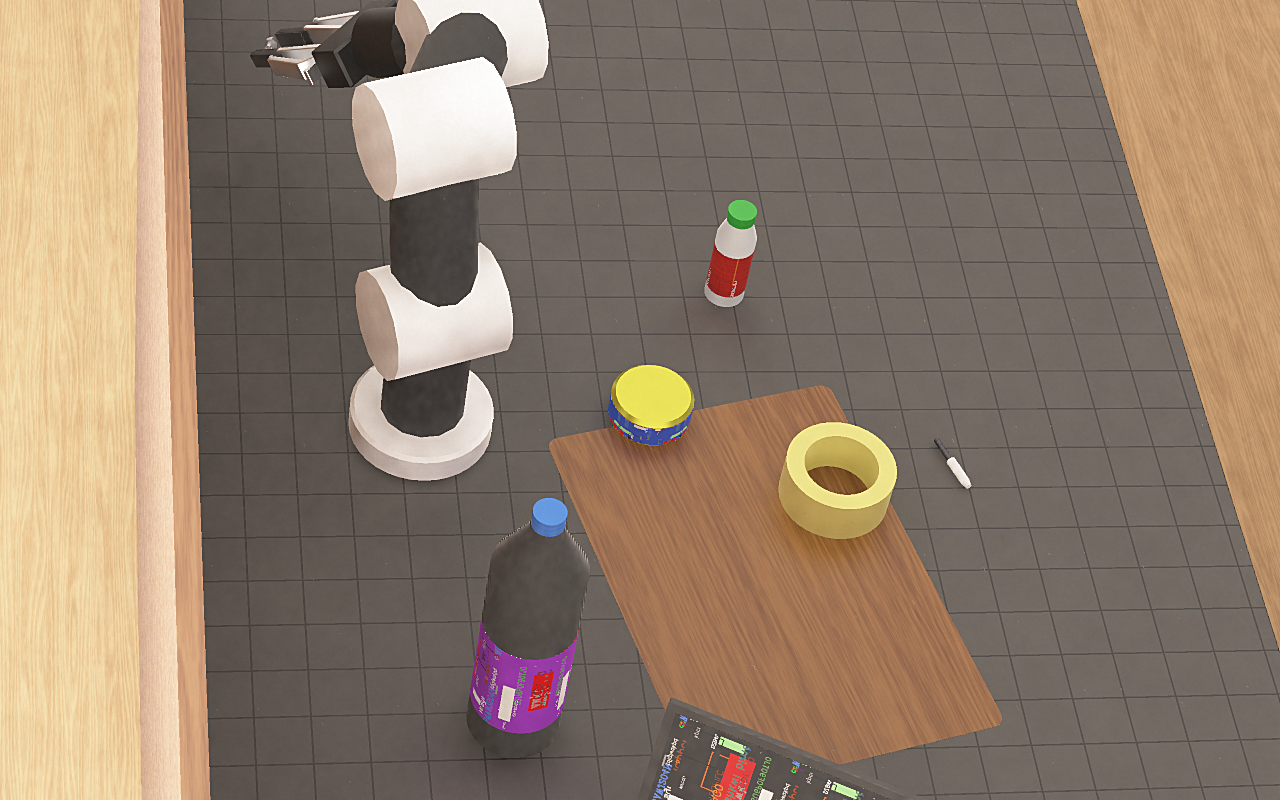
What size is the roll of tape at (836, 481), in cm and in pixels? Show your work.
Actual span ≈ 12.0 cm
Edge pixels: (820, 535), (853, 426)
Apparent span = √((853 − 820)² + (535 − 426)²) = 114 px
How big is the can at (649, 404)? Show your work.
Actual span ≈ 8.3 cm
Edge pixels: (610, 397), (691, 413)
Apparent span = √((691 − 610)² + (413 − 397)²) = 83 px
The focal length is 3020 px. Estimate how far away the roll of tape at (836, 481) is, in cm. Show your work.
Depth = focal length × actual span ÷ apparent span = 3020 × 12.0 ÷ 114 = 317.9 cm
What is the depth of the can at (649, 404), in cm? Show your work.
Depth = focal length × actual span ÷ apparent span = 3020 × 8.3 ÷ 83 = 302.0 cm
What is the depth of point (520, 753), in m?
2.789
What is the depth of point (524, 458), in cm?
302.8
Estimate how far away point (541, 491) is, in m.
3.004
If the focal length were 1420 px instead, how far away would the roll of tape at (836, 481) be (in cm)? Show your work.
Depth = focal length × actual span ÷ apparent span = 1420 × 12.0 ÷ 114 = 149.5 cm
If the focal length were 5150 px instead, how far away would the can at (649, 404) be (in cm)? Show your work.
Depth = focal length × actual span ÷ apparent span = 5150 × 8.3 ÷ 83 = 515.0 cm
